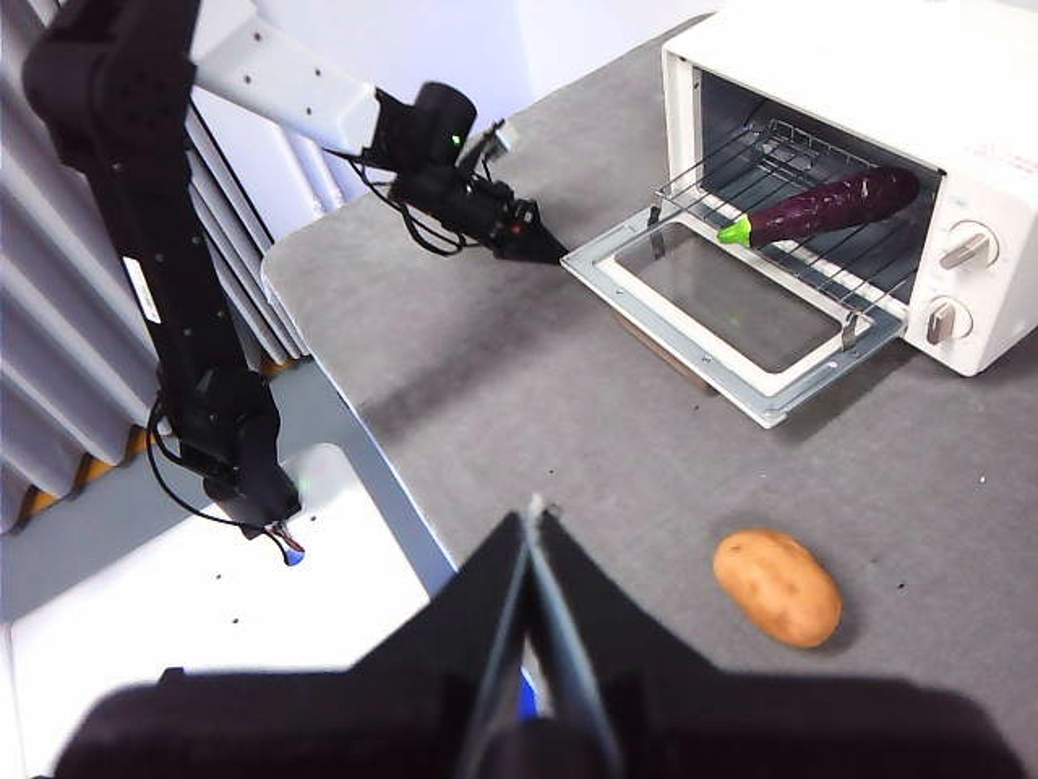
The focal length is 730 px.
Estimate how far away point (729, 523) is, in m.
0.587
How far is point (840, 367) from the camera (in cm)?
60.6
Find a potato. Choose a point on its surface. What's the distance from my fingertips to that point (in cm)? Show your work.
Where the fingertips would meet: at (531, 528), depth ≈ 13.4 cm
Potato: at (766, 568), depth ≈ 50.0 cm
Ahead = object depth − fingertip depth = 50.0 − 13.4 = 36.6 cm
Right of the fingertips ≈ 16.0 cm
Down from the fingertips ≈ 9.8 cm
Total distance = √(ahead² + right² + down²) = √(36.6² + 16.0² + 9.8²) = 41.1 cm
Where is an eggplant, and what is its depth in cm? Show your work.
Pixel: (870, 195)
Edges: (812, 189), (824, 231)
Size in pixels = √((824 − 812)² + (231 − 189)²) = 44 px
Actual size ≈ 3.8 cm
Distance = focal length × actual size ÷ size in pixels = 730 × 3.8 ÷ 44 = 63.0 cm
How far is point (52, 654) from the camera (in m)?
0.621
